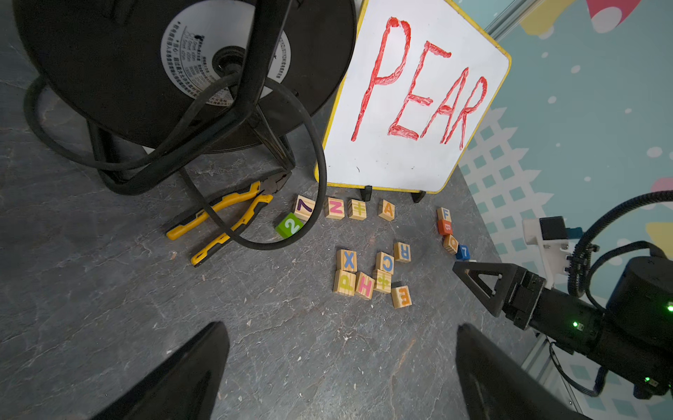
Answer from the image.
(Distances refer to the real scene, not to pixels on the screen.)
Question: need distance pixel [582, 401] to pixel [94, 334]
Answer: ~37.3 inches

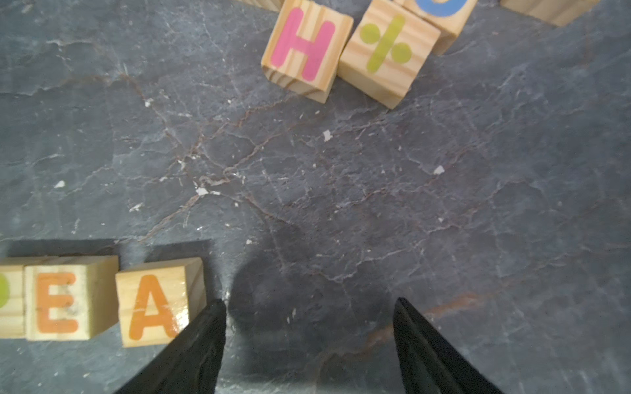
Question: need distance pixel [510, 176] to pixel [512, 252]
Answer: ~1.3 inches

